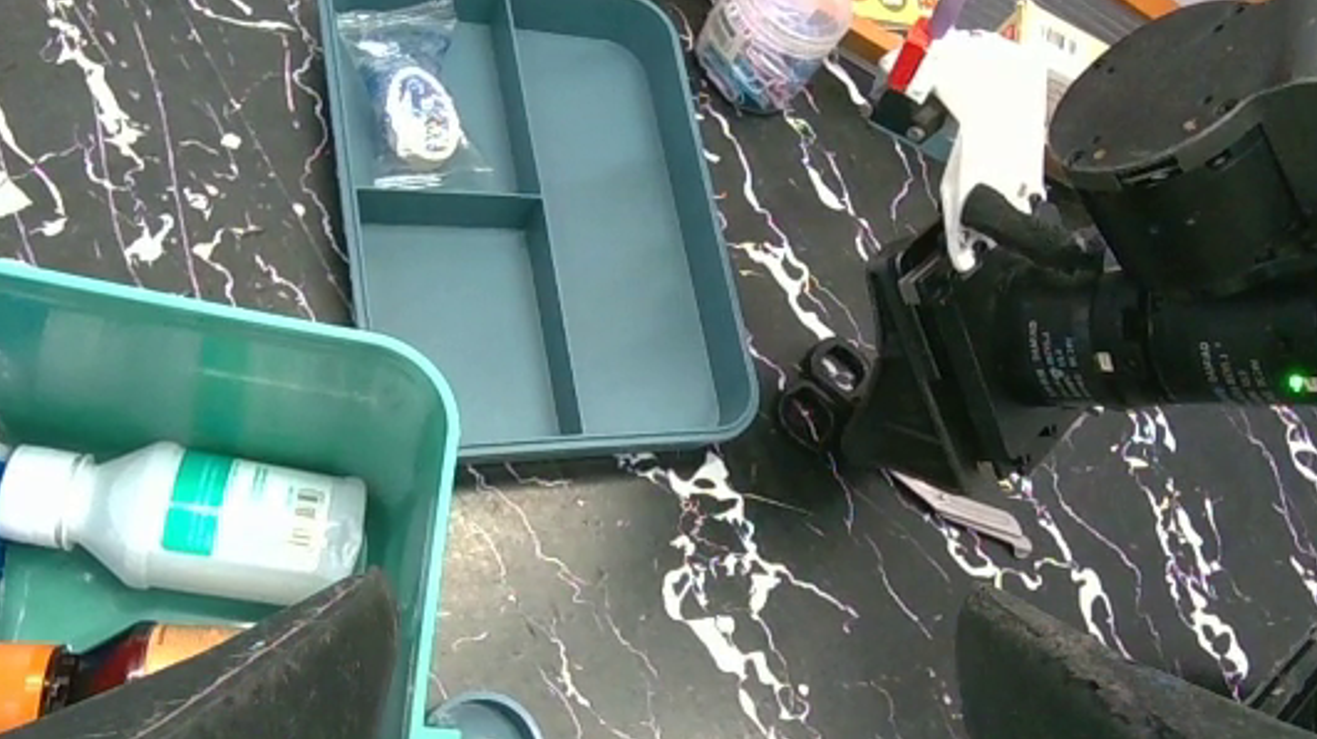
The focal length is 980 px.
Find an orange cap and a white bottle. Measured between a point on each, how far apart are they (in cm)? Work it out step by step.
Orange cap: pixel (8, 688), depth ≈ 25.9 cm
White bottle: pixel (179, 519), depth ≈ 28.3 cm
Difference across the image ≈ 5.6 cm
Depth difference = 28.3 − 25.9 = 2.4 cm
Straight-line distance = √(difference across the image² + depth difference²) = √(5.6² + 2.4²) = 6.1 cm
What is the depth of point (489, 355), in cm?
38.5
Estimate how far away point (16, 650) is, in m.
0.27
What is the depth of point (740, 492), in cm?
41.6
